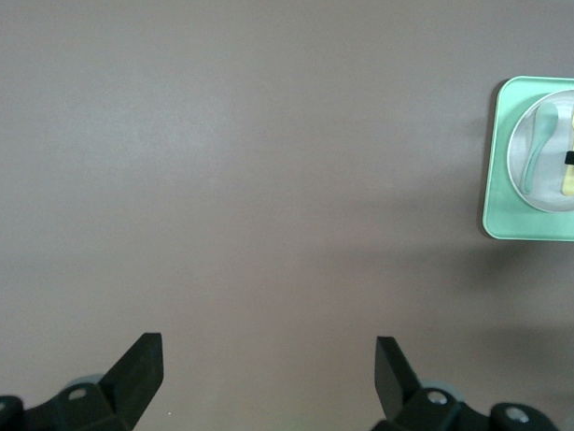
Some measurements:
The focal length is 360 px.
### Is pixel 141,378 more remote from the camera than pixel 224,17? Answer yes or no.
no

### Tell me the distance between the camera and pixel 420,83. Tell me briefly.
58.2 centimeters from the camera.

### Using depth, how far is pixel 384,417 from pixel 144,159? Tell me briefly.
Approximately 63.0 centimeters.

### How far away does pixel 384,417 sit from the point where this was shot? Tell me briefly.
66.6 centimeters, roughly.

### How much distance separates the camera from pixel 144,159? Tell me briefly.
About 59.1 centimeters from the camera.

### I need to know if pixel 455,356 is closer than 160 centimeters to the camera. Answer yes or no.
yes

### what is distance of pixel 502,136 to the camera
Tell me briefly.
Somewhere near 59.2 centimeters.

